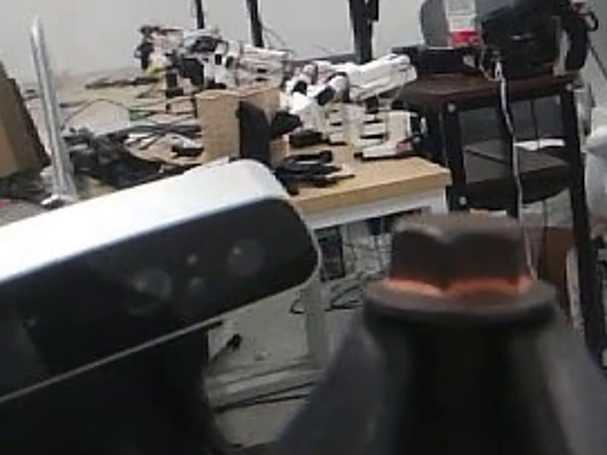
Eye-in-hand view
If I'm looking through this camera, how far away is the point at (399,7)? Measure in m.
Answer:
4.509 metres
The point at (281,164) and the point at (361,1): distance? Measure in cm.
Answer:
37.7 centimetres
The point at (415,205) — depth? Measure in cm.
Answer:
180.3 centimetres
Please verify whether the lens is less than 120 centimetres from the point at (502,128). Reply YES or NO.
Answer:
NO
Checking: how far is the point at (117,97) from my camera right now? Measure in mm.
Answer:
3566 millimetres
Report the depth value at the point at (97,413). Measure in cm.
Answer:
22.7 centimetres
